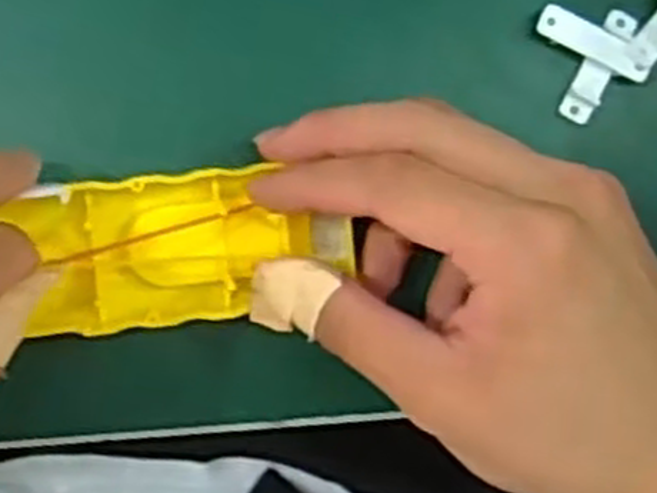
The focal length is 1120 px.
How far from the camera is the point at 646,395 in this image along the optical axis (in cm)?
28.1

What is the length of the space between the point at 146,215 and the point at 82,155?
33mm

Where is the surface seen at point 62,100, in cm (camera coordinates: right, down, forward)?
(-7.9, -4.3, 33.4)

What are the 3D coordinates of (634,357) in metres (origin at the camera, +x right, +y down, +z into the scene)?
(0.077, 0.028, 0.278)

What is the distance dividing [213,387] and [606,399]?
11.9 cm

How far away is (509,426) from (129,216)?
0.400 ft

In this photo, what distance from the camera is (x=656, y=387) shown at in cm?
28.1

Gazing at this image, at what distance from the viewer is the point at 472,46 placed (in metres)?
0.34

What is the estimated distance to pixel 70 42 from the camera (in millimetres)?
331

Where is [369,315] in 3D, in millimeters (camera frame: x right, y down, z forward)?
(11, 18, 299)

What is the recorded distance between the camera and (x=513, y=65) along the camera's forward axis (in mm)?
341

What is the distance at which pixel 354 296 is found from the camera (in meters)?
0.30

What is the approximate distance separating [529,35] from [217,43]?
95mm

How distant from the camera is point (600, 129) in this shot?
34.1 centimetres

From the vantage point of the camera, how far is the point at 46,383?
1.060 feet

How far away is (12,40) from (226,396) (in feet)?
0.40

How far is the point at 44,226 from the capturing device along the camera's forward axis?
1.053 feet
